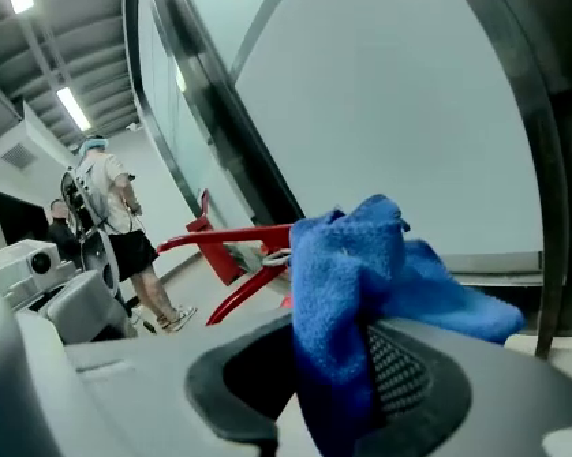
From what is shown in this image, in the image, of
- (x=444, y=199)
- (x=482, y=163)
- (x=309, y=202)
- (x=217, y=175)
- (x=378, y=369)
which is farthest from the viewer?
(x=217, y=175)

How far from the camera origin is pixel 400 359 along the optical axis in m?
0.067

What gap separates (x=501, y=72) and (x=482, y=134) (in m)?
0.082

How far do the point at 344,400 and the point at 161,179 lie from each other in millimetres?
4352

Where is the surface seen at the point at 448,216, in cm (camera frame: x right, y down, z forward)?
(27.0, -1.6, 27.7)

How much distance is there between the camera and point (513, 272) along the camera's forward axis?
0.721ft

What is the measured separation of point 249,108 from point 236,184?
0.809 ft

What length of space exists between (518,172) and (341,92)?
30.5 centimetres

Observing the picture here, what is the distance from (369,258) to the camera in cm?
9.6

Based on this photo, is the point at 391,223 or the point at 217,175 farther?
the point at 217,175

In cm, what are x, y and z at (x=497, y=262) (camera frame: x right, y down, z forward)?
(35.7, 7.1, 23.9)

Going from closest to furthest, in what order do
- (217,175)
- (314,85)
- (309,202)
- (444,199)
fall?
(444,199)
(314,85)
(309,202)
(217,175)

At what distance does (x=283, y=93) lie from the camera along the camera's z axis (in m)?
0.414

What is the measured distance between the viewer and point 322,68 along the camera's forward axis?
0.303m

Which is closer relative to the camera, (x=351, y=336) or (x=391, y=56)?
(x=351, y=336)

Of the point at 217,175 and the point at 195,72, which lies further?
the point at 217,175

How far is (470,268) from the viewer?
0.291m

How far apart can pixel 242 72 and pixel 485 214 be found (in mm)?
649

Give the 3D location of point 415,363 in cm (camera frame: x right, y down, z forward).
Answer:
(4.3, 5.0, 5.8)

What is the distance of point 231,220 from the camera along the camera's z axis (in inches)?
59.64

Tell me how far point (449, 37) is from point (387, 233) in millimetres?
268

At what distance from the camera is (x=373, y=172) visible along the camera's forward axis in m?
0.352

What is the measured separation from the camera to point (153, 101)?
5.941 ft
